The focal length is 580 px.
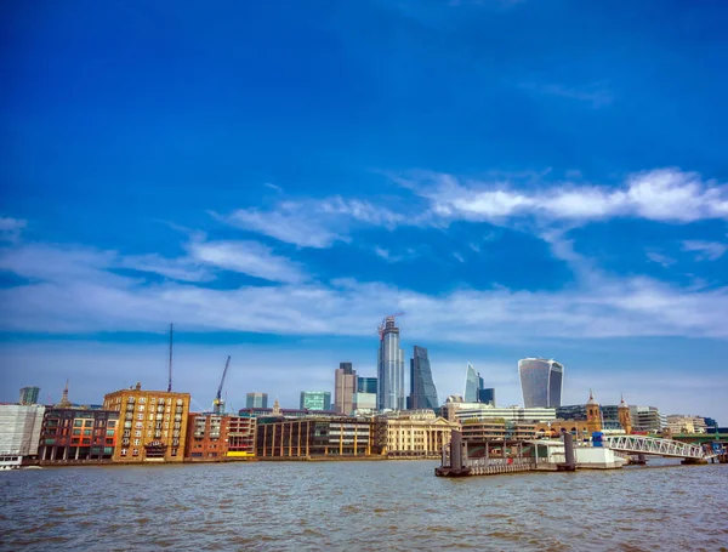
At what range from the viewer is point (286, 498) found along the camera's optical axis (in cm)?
7181

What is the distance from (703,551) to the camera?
3753 centimetres

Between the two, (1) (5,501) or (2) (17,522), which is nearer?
(2) (17,522)

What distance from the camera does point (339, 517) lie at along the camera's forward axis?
5256cm

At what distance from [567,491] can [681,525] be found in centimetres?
3083

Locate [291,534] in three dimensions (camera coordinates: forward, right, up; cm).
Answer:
(4384, -545, -1950)

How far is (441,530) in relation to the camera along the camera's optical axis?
148 ft

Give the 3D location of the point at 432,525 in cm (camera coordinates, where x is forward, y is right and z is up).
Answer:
(4744, 560, -2040)

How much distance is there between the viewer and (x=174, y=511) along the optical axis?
57.3 metres

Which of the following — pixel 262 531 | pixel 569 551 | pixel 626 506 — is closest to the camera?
pixel 569 551

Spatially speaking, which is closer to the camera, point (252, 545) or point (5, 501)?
point (252, 545)

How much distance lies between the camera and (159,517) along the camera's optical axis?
52.6 m

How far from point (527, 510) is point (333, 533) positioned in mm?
22718

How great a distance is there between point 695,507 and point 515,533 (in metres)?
27.7

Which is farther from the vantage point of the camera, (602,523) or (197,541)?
(602,523)

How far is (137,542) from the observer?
4022 centimetres

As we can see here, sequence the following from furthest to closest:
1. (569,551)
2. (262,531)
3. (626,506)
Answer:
(626,506)
(262,531)
(569,551)

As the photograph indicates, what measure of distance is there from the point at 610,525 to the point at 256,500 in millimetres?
39758

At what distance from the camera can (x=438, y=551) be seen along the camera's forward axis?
1476 inches

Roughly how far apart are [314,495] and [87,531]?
112ft

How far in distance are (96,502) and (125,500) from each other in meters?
3.72

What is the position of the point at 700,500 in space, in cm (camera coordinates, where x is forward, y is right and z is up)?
(6681, 3871, -2581)

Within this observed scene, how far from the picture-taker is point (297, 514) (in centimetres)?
5456
